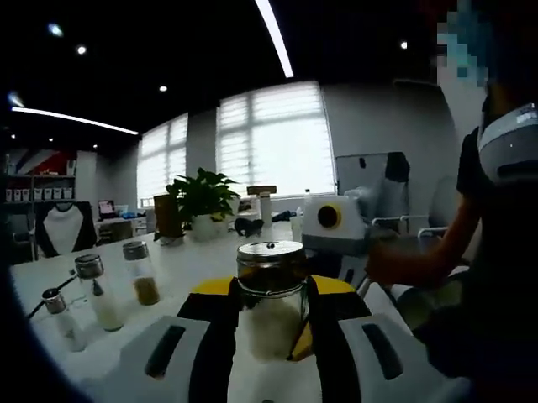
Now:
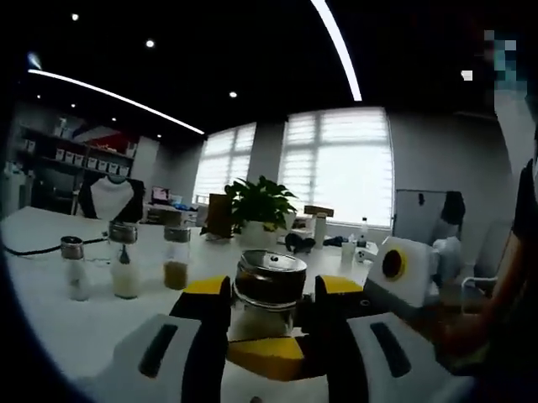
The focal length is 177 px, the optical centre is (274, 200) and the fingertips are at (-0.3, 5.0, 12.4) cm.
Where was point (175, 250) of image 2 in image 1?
[139, 267]
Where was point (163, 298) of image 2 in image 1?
[147, 316]
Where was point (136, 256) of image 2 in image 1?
[106, 282]
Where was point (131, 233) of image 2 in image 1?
[97, 266]
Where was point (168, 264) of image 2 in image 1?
[137, 282]
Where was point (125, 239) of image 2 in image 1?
[94, 274]
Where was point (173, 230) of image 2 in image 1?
[132, 248]
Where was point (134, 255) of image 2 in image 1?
[105, 284]
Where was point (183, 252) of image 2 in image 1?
[146, 267]
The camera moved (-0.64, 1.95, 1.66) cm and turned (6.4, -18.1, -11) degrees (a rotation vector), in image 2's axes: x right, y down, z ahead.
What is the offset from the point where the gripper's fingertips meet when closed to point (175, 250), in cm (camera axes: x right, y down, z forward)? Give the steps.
Same point in image 1: (139, 267)
Lens distortion: too large to triangulate
Depth ≈ 27.8 cm
Right of the camera ≈ -18.2 cm
Down from the camera ≈ 9.3 cm
From the fingertips = (right, down, depth) − fingertips = (-18.2, 9.3, 27.8) − (-0.3, 5.0, 12.4) = (-17.9, 4.3, 15.4) cm
Between the fingers? no
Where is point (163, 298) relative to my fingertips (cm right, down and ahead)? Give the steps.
Same point in image 1: (147, 316)
Lens distortion: too large to triangulate
Depth ≈ 22.5 cm
Right of the camera ≈ -19.2 cm
Down from the camera ≈ 17.0 cm
From the fingertips = (right, down, depth) − fingertips = (-19.2, 17.0, 22.5) − (-0.3, 5.0, 12.4) = (-18.9, 12.0, 10.1) cm
Between the fingers? no
